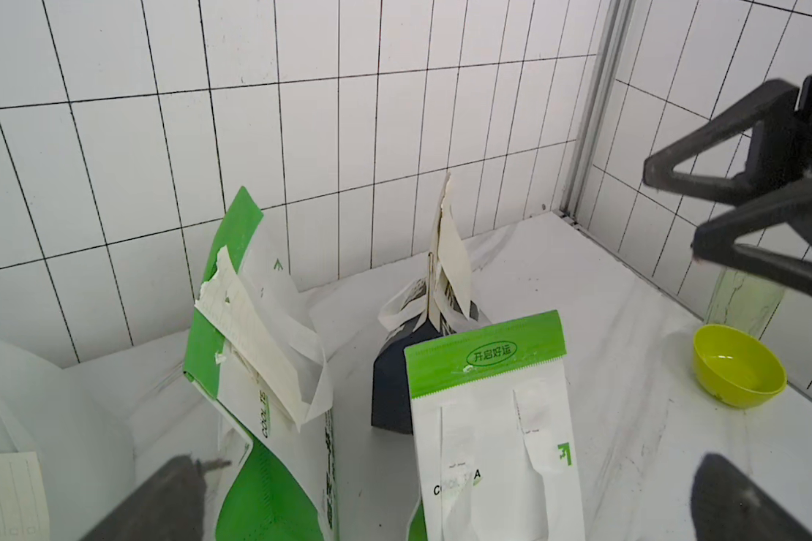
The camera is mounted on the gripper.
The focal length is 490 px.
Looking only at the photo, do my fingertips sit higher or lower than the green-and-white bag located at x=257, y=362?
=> Lower
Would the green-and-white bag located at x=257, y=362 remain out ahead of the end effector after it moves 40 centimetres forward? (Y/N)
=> N
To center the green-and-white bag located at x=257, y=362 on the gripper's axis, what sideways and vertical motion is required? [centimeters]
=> Left 13.2 centimetres; down 17.9 centimetres
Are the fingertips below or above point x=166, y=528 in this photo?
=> Above
